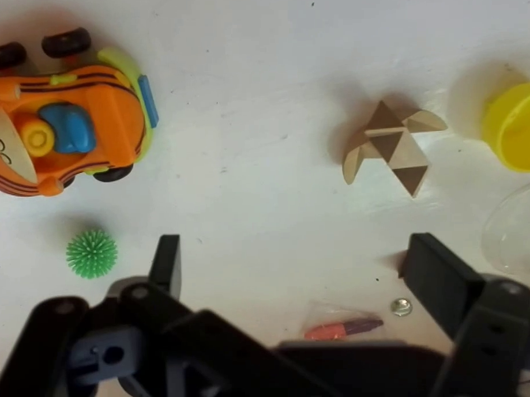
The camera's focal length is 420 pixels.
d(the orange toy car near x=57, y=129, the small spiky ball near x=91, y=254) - 11.1 centimeters
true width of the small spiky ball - 3.8 centimeters
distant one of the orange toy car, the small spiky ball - the small spiky ball
